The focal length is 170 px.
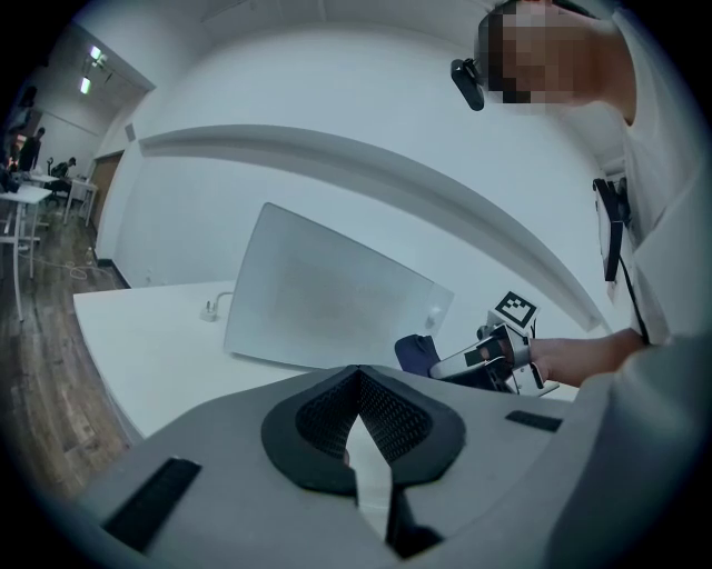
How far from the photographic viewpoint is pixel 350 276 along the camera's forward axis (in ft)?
0.922

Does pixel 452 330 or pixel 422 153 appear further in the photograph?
pixel 452 330

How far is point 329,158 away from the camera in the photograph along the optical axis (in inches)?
30.17

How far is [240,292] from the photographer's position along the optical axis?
22.0cm

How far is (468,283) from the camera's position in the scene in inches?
30.71

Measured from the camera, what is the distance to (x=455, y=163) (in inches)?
22.86

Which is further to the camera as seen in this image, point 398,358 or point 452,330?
point 452,330

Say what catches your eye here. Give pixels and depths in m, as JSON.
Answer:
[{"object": "plug", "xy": [208, 309], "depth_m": 0.306}, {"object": "cloth", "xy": [414, 353], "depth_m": 0.240}]

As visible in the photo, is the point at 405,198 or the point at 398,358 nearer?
the point at 398,358

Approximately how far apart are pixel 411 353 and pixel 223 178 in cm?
134.5

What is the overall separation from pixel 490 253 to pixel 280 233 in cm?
99.4

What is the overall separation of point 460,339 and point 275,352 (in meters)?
0.899

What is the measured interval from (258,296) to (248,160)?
1081 mm

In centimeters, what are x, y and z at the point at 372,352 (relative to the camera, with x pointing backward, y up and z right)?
(-33.9, -14.7, 3.2)

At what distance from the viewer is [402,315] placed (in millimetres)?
342

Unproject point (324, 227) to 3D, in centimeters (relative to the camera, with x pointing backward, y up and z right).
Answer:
(-24.6, 8.6, -5.0)

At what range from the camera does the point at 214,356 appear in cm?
22.0

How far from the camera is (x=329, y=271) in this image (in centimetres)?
26.6
